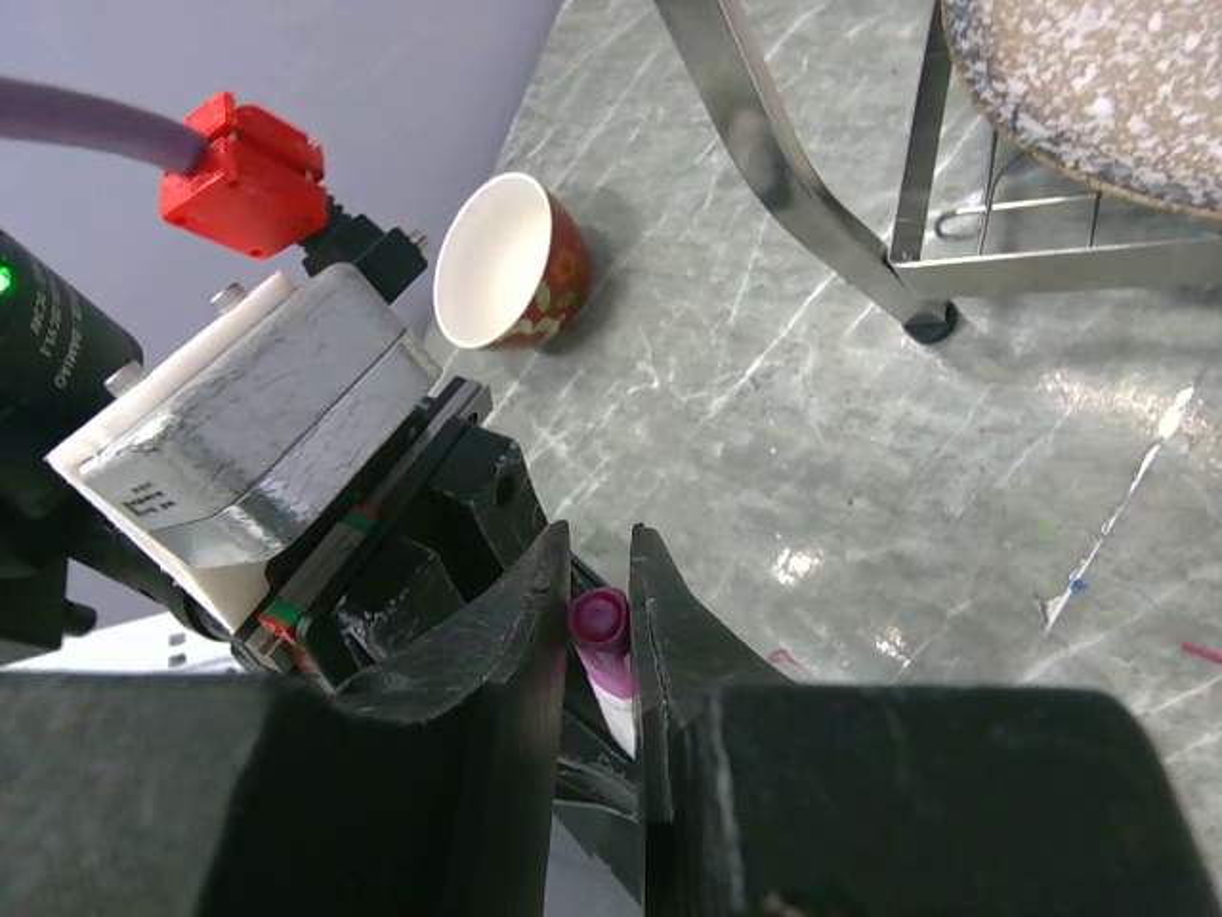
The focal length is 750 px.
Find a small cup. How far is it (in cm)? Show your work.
Location: (510, 277)
Edges: (511, 172), (511, 346)
Span in the image = 346 - 172 = 174 px
Physical span ~ 11.6 cm
Depth = focal length * physical span / span in the image = 750 * 11.6 / 174 = 50.0 cm
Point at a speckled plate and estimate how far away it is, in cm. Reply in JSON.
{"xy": [1104, 86], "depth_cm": 26.5}
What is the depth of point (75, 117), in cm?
9.1
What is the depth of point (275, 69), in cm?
51.3
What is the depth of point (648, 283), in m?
0.470
